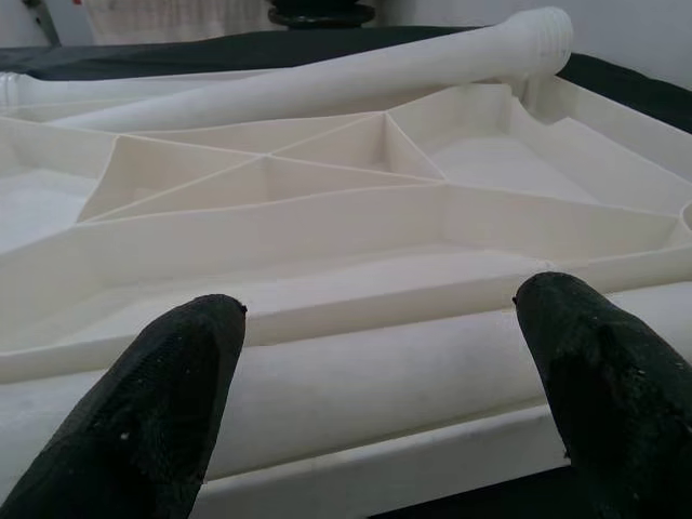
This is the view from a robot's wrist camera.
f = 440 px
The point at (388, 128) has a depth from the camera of 28.2 centimetres.
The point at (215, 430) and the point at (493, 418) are 6.8 centimetres apart.
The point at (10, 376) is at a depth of 12.0 centimetres.
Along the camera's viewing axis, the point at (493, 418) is 11.1 centimetres out.
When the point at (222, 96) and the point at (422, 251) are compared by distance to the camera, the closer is the point at (422, 251).
